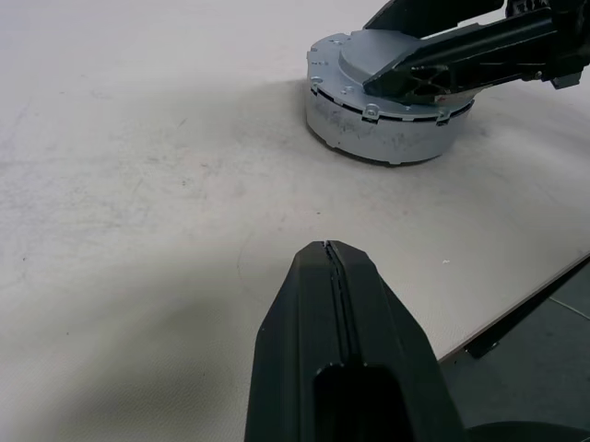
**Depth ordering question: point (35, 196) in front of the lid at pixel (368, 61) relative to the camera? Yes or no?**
Yes.

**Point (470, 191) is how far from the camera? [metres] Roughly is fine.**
0.19 metres.

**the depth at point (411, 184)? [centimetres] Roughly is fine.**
19 centimetres.

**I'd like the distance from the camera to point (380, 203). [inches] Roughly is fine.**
7 inches.

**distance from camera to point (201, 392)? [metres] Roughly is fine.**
0.11 metres.

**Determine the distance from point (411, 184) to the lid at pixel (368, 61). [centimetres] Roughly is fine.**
7 centimetres.

